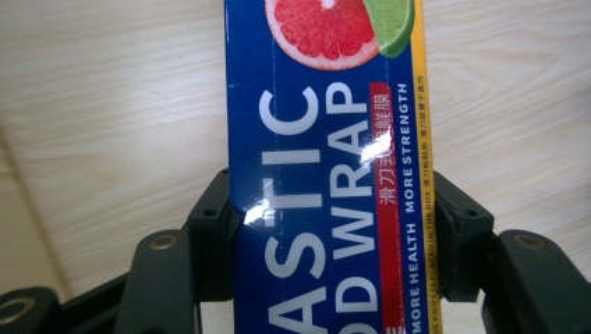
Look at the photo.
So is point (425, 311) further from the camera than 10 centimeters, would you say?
no

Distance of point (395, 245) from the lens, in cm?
roughly 7.8 centimeters

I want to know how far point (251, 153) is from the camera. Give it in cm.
roughly 8.1 centimeters

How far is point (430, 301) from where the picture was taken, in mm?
roughly 78 millimeters

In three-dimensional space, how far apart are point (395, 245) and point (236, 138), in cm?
roughly 5.0 centimeters

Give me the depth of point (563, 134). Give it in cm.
roughly 23.7 centimeters

